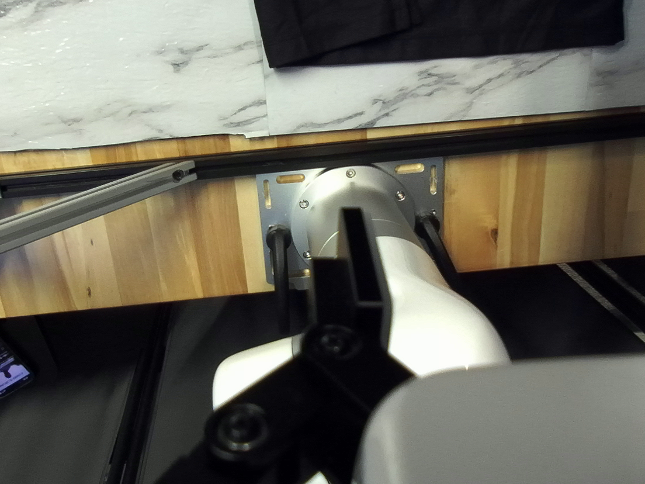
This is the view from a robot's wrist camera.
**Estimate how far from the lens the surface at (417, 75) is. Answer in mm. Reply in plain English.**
The distance from the camera to the surface at (417, 75) is 578 millimetres.

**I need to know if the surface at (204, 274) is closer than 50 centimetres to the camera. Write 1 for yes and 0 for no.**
0

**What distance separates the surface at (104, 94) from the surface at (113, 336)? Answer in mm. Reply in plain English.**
A string stretched from the surface at (104, 94) to the surface at (113, 336) would measure 641 millimetres.

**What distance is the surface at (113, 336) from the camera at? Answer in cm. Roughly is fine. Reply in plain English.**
In this image, the depth of the surface at (113, 336) is roughly 109 centimetres.

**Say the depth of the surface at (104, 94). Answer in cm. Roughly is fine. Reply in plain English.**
Measured from the camera, the surface at (104, 94) is 55 centimetres away.

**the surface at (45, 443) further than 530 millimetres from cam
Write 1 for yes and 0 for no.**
1

